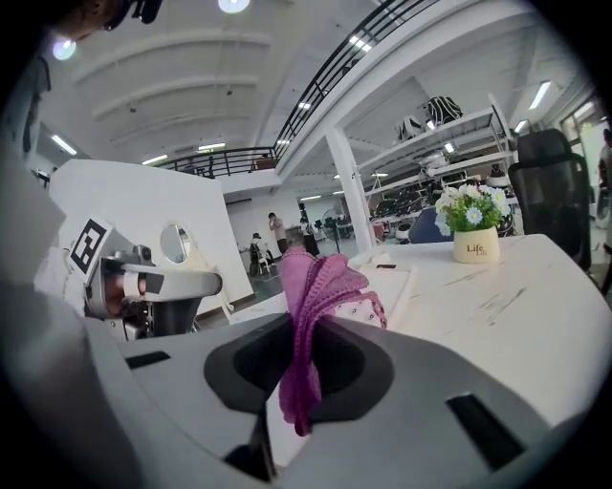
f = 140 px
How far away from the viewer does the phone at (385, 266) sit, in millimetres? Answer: That's 247 millimetres.
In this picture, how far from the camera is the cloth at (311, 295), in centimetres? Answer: Its depth is about 8.5 centimetres.
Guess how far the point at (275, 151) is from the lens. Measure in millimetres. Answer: About 4280 millimetres.
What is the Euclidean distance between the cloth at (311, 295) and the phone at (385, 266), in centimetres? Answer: The distance is about 22.0 centimetres.
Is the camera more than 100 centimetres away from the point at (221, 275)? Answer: Yes.
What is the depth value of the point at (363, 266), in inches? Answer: 11.2 inches or so.
